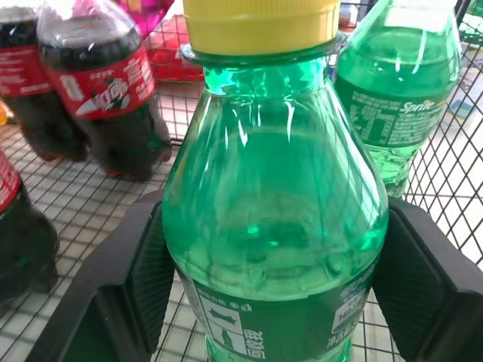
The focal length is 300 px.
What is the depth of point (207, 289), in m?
0.067
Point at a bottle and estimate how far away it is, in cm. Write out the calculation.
Pixel: (383, 62)
Endpoints: (338, 63), (444, 108)
Apparent size = √((444 − 338)² + (108 − 63)²) = 115 px
Actual size ≈ 5.6 cm
Distance = focal length × actual size / apparent size = 300 × 5.6 / 115 = 14.6 cm
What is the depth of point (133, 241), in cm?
6.6
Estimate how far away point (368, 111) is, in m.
0.146
